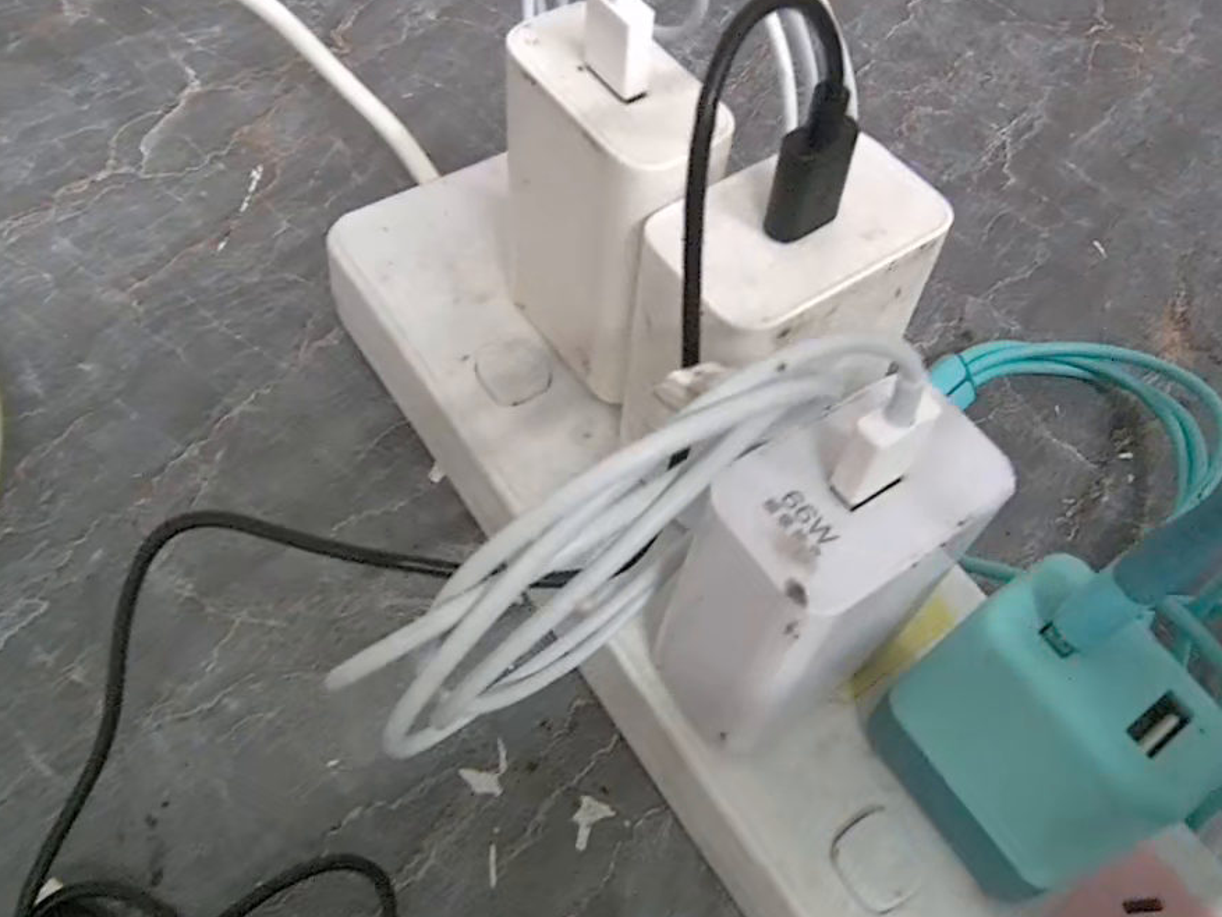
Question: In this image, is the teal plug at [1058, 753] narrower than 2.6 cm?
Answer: No

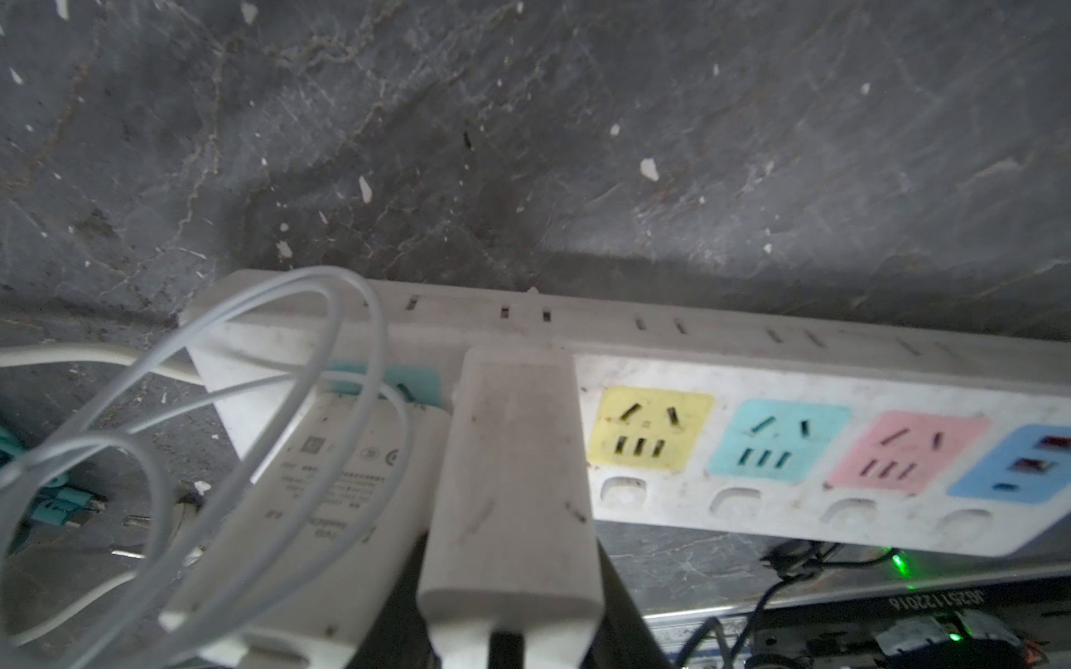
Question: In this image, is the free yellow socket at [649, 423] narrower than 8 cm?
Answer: Yes

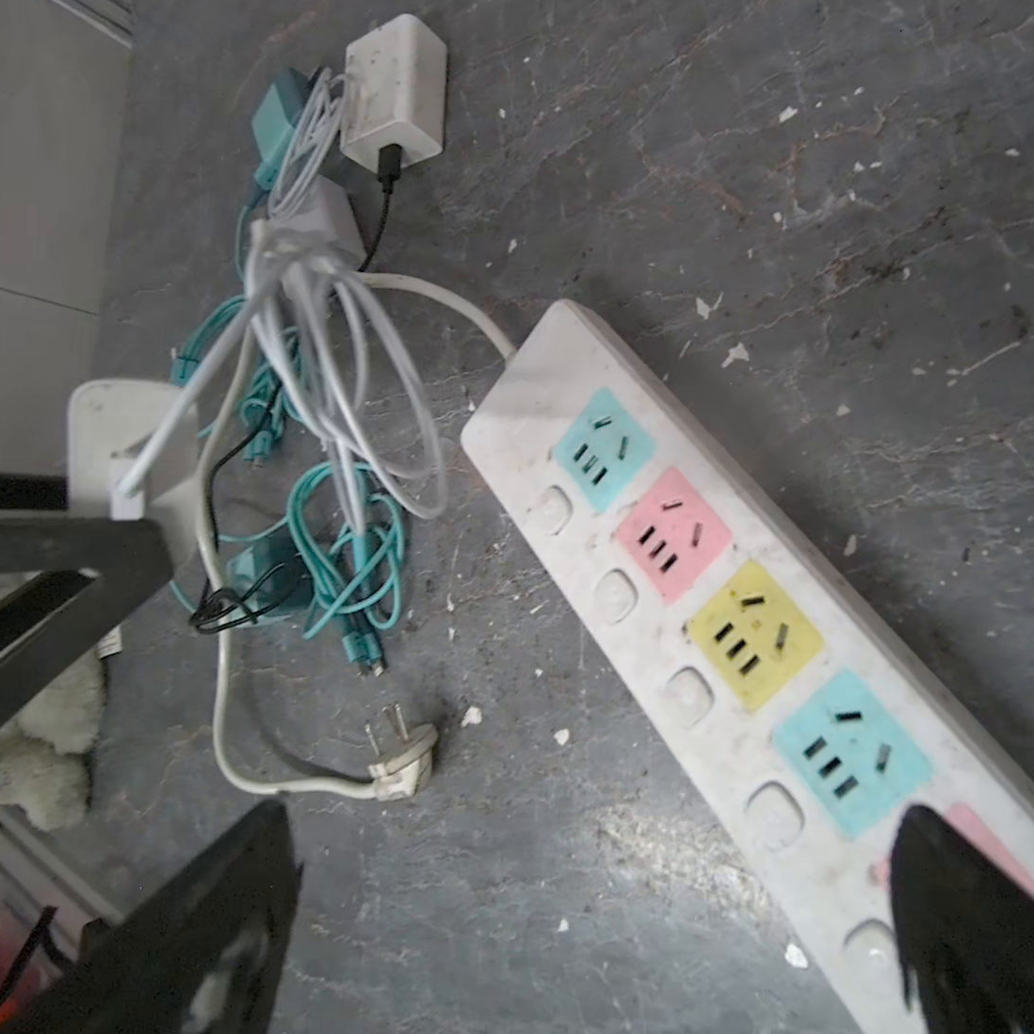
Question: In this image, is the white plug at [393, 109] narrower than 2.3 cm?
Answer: No

